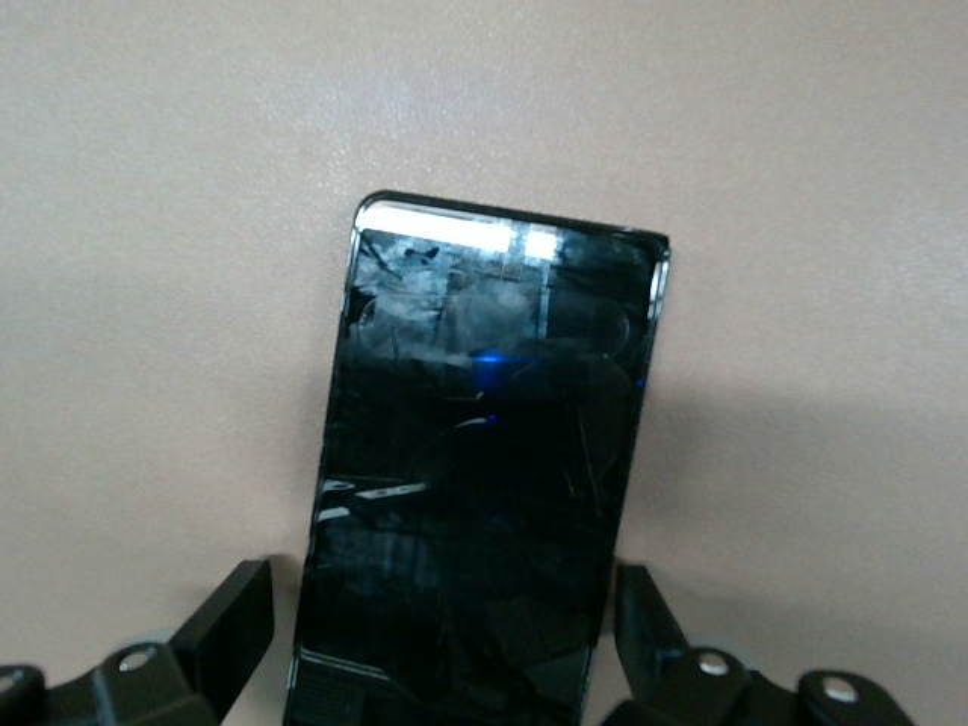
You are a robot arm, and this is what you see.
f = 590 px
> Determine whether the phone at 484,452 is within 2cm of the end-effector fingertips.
No.
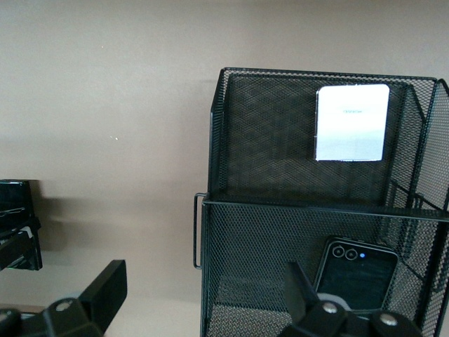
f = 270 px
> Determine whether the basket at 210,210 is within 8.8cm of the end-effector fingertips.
No.
